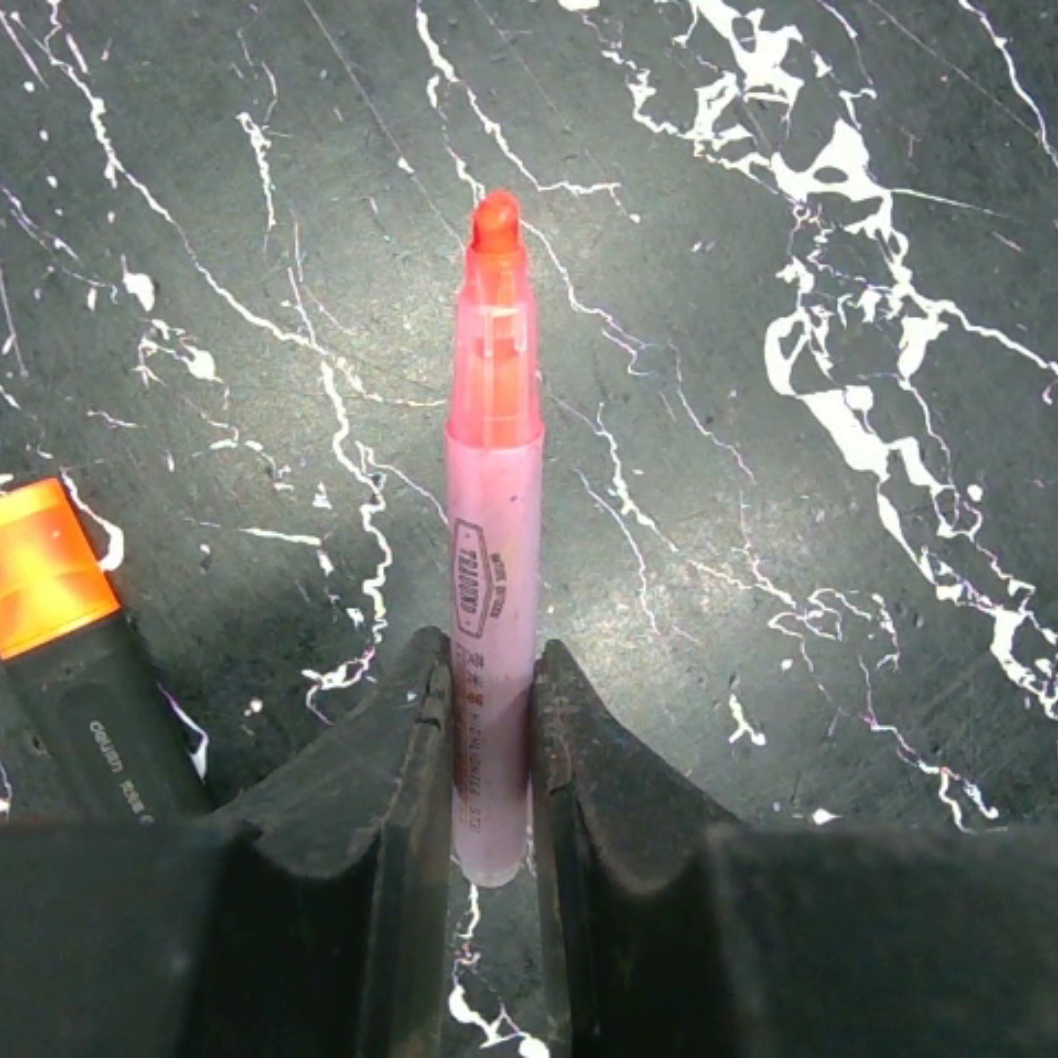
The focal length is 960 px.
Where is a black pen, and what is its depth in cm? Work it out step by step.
Position in the image: (65, 640)
Edge pixels: (13, 693), (139, 635)
Apparent span = √((139 - 13)² + (693 - 635)²) = 139 px
Physical span ≈ 2.9 cm
Distance from the camera = focal length · physical span / apparent span = 960 · 2.9 / 139 = 20.0 cm
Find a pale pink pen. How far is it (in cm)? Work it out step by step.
Position in the image: (494, 508)
Edge pixels: (450, 538), (541, 538)
Apparent span = 541 - 450 = 91 px
Physical span ≈ 1.1 cm
Distance from the camera = focal length · physical span / apparent span = 960 · 1.1 / 91 = 11.6 cm
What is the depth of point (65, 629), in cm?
20.5
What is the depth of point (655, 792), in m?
0.086
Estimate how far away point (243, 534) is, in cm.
22.7
